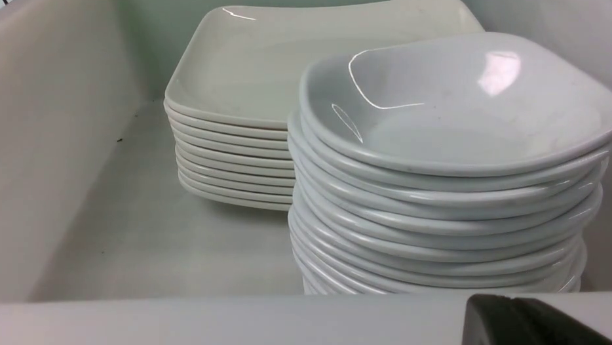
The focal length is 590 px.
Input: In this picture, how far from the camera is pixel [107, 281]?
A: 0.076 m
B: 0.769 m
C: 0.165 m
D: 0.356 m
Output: D: 0.356 m
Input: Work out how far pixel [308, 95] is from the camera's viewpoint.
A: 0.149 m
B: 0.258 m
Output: B: 0.258 m
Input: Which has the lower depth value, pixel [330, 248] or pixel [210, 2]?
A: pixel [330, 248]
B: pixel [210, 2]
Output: A: pixel [330, 248]
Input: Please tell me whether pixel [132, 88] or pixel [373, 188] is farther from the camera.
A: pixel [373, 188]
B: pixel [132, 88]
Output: B: pixel [132, 88]
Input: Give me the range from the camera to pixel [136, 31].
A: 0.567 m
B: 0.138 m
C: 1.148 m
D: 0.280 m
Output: A: 0.567 m
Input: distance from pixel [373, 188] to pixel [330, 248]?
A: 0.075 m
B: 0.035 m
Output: B: 0.035 m
